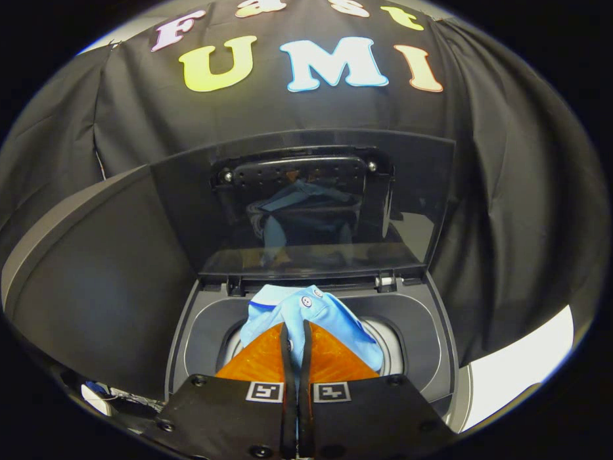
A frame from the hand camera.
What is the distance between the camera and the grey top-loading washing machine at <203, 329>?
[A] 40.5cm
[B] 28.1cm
B
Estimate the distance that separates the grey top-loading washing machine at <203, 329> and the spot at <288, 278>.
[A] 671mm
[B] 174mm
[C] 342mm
B
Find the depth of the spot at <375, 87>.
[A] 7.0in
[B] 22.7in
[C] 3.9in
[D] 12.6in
B
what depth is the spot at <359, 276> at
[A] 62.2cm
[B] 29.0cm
B
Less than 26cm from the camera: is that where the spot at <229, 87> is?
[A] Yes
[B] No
B
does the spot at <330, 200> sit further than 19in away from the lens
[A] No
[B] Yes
A
